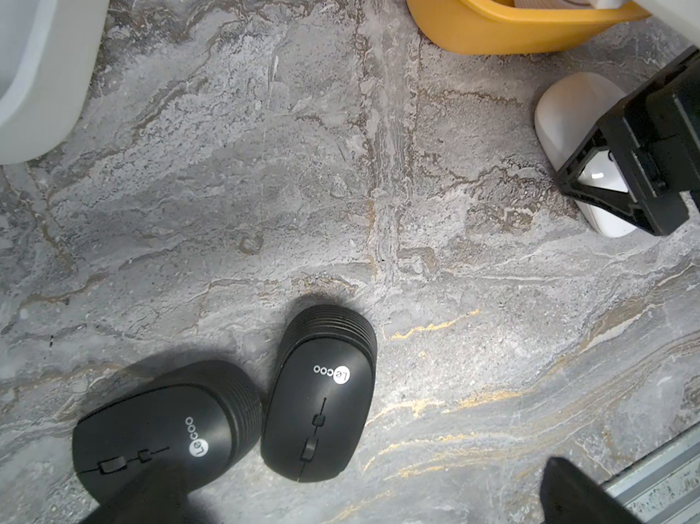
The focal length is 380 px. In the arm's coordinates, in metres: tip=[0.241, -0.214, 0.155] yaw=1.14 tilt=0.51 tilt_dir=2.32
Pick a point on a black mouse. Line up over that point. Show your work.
Black mouse: at (322, 389)
Where the gripper would land: (320, 369)
Error right in the image ≈ 0.001 m
Error up in the image ≈ -0.009 m
Image right, in the arm's axes = (cos(yaw), sin(yaw)) = (cos(1.14), sin(1.14)) = (0.418, 0.909)
Image up, in the arm's axes = (-sin(yaw), cos(yaw)) = (-0.909, 0.418)
Move = error right × image right + error up × image up = 0.001 × (0.418, 0.909) + (-0.009) × (-0.909, 0.418) = (0.009, -0.003) m
Target = tip + move = (0.241, -0.214) + (0.009, -0.003) = (0.250, -0.217) m
Length of the move = √(0.009² + (-0.003)²) = 0.009 m
Already lined up (within 0.02 m)? 0.009 < 0.02, so yes
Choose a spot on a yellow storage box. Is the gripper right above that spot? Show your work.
Yellow storage box: at (467, 23)
Where the gripper would land: (320, 369)
Error right in the image ≈ 0.076 m
Error up in the image ≈ 0.174 m
Image right, in the arm's axes = (cos(yaw), sin(yaw)) = (cos(1.14), sin(1.14)) = (0.418, 0.909)
Image up, in the arm's axes = (-sin(yaw), cos(yaw)) = (-0.909, 0.418)
Move = error right × image right + error up × image up = 0.076 × (0.418, 0.909) + 0.174 × (-0.909, 0.418) = (-0.126, 0.142) m
Target = tip + move = (0.241, -0.214) + (-0.126, 0.142) = (0.115, -0.072) m
Length of the move = √((-0.126)² + 0.142²) = 0.190 m
Lined up (within 0.02 m)? 0.190 ≥ 0.02, so no
